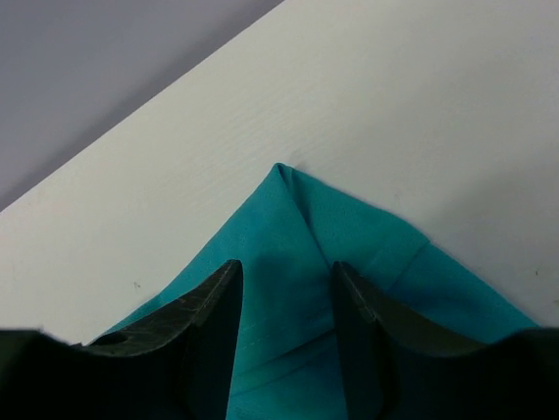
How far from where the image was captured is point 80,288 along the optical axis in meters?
0.208

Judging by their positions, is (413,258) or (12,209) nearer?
(413,258)

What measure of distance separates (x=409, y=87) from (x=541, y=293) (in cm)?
8.7

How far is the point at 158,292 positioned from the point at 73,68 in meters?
0.117

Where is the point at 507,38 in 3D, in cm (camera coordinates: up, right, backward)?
(6.2, 8.3, -13.7)

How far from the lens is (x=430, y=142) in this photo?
0.143 meters

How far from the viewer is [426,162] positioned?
0.142 meters

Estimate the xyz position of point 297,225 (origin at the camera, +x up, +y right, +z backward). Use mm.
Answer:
(-6, 8, -158)

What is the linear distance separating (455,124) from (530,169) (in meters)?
0.030

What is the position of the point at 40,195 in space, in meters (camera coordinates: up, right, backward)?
(0.009, -0.144, -0.235)

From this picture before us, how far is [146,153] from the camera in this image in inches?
7.98

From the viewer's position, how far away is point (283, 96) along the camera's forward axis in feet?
0.567

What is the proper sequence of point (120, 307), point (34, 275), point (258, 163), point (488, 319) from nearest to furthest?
1. point (488, 319)
2. point (258, 163)
3. point (120, 307)
4. point (34, 275)

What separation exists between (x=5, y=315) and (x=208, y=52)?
0.196 m

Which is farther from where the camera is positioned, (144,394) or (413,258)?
(413,258)

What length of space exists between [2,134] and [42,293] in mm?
90

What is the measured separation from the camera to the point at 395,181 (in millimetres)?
146

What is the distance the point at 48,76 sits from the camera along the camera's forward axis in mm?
189

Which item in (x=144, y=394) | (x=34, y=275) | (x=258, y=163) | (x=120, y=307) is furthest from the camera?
(x=34, y=275)

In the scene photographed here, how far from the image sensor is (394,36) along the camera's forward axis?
156 mm

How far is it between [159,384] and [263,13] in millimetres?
178

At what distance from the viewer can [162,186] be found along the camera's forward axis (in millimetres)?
195

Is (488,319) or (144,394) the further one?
(488,319)
